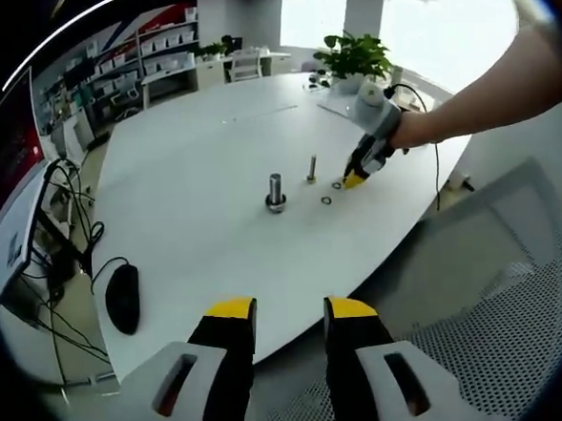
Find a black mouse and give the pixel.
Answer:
(122, 297)

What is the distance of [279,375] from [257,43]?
19.916 feet

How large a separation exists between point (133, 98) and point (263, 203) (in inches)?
204.06

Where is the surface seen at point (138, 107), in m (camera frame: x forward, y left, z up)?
(3.332, 3.313, 2.368)

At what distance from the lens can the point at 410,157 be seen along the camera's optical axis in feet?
1.586

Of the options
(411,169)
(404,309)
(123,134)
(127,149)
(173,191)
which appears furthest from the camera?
(123,134)

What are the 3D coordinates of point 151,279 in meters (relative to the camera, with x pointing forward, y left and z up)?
(0.251, 0.201, -0.107)

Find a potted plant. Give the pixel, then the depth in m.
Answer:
[351,58], 0.734 m

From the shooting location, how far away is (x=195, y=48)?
3602 mm

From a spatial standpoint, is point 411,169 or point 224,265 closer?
point 224,265

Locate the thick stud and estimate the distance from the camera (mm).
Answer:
(275, 192), 320 mm

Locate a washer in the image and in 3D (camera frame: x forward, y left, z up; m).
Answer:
[326,200], at (0.362, -0.084, 0.017)

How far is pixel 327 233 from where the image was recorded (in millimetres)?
315

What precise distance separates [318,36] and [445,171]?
380.2 centimetres

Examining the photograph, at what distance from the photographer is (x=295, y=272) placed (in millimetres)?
271

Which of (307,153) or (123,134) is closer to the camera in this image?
(307,153)

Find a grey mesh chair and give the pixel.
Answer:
(504, 311)

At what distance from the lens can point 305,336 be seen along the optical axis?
213 millimetres

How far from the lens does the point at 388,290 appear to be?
0.797 feet

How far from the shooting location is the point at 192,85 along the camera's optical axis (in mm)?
2938

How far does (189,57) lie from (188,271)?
3543 mm

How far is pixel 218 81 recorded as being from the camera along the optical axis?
2.545 meters
